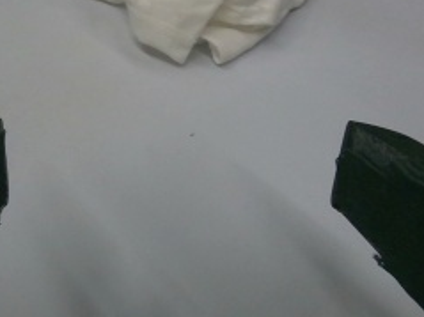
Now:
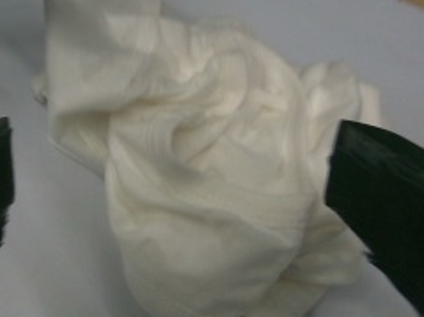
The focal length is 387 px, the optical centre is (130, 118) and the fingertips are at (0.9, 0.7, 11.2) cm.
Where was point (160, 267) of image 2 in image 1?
[152, 0]
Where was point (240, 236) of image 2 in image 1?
out of view
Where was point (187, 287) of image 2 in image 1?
[168, 8]
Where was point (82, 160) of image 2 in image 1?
out of view
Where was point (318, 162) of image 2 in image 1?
out of view
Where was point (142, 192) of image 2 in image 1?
out of view
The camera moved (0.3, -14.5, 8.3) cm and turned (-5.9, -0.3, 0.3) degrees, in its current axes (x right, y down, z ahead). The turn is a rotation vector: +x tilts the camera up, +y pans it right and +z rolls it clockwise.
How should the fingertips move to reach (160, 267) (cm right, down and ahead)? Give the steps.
In image 1: (152, 0)
Lens distortion: small
Corrected for the turn = (152, 0) rotated by (5.9, 0.3, -0.3) degrees = (154, -45)
Disparity in y = -45 - 267 = -312 px
Pixels from centre = -45 - 118 = -163 px
Depth = (focal length × move down - pixels from centre × move ahead) / disparity = (387 × (-14.5) - (-163) × 8.3) / (-312) = (-5611.5 - (-1352.9)) / (-312) = -4258.6 / (-312) = 13.6 cm
Right of the camera = (x - centre x) × depth / focal length = (160 - 130) × 13.6 / 387 = 1.1 cm
Down from the camera = (y - centre y) × depth / focal length = (267 - 118) × 13.6 / 387 = 5.2 cm
From the fingertips = (right, down, depth) - fingertips = (1.1, 5.2, 13.6) - (0.9, 0.7, 11.2) = (0.2, 4.5, 2.4) cm
Between the fingers? no
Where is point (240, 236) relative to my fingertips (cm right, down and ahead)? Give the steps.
In image 1: out of view, so can't triangulate
Estimated depth ≈ 13.2 cm
Right of the camera = (x - centre x) × depth / focal length = (240 - 130) × 13.2 / 387 = 3.8 cm
Down from the camera = (y - centre y) × depth / focal length = (236 - 118) × 13.2 / 387 = 4.0 cm
From the fingertips = (right, down, depth) - fingertips = (3.8, 4.0, 13.2) - (0.9, 0.7, 11.2) = (2.9, 3.3, 2.0) cm
Between the fingers? no
